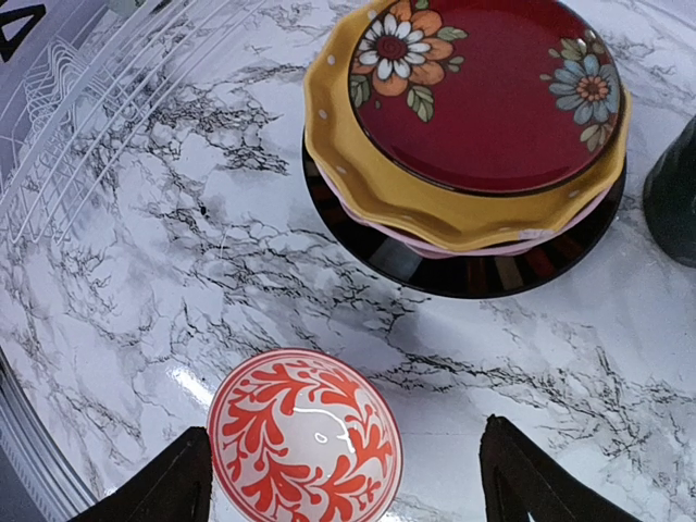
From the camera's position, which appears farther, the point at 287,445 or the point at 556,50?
the point at 287,445

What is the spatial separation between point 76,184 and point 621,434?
580 millimetres

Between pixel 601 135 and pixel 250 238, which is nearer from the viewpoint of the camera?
pixel 601 135

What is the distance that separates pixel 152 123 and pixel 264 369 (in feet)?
0.978

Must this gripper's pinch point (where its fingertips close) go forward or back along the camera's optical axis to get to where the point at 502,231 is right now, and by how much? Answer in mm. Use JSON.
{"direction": "forward", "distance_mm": 76}

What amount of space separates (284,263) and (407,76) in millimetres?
152

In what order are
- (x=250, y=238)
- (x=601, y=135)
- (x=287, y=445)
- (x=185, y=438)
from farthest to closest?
(x=250, y=238) → (x=287, y=445) → (x=601, y=135) → (x=185, y=438)

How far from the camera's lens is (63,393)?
0.317m

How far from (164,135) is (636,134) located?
42.2 cm

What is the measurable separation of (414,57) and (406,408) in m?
0.220

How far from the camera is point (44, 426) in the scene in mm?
321

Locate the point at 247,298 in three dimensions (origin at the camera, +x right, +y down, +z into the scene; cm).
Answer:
(-6.8, 3.0, 27.2)

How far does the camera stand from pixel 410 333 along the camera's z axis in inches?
9.19

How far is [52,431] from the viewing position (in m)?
0.314

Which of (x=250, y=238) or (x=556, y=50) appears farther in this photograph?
(x=250, y=238)

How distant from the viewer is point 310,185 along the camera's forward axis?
0.805ft

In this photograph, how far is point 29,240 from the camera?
0.393 metres

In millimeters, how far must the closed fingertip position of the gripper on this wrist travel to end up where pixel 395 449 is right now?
91

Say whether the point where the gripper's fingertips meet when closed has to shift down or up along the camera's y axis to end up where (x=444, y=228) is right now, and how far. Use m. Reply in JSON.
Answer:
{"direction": "up", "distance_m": 0.066}

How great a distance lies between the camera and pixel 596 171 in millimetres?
158

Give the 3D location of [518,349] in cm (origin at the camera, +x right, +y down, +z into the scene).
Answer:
(11.1, 5.7, 21.1)

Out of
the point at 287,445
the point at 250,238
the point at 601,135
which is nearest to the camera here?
the point at 601,135

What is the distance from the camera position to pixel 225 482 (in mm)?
189

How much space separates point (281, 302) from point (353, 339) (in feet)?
0.194

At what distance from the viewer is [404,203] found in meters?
0.198

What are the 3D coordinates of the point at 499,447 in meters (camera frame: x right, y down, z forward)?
(0.041, 0.049, 0.082)

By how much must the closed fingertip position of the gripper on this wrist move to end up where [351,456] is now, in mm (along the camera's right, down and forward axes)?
(5, 72, 118)
